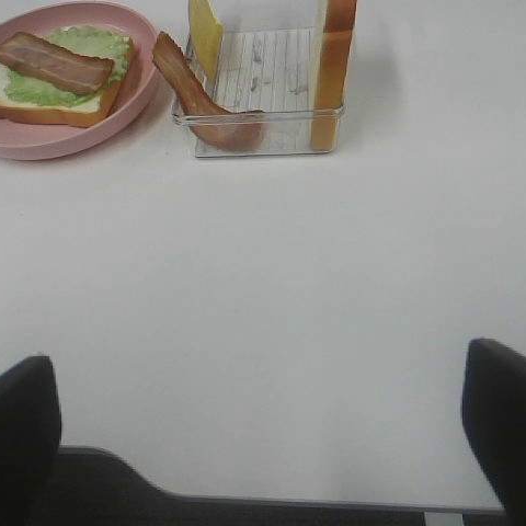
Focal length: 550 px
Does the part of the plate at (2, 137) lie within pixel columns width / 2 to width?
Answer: No.
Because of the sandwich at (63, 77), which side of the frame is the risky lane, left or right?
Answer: Left.
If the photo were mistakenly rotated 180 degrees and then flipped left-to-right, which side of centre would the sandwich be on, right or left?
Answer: Left.
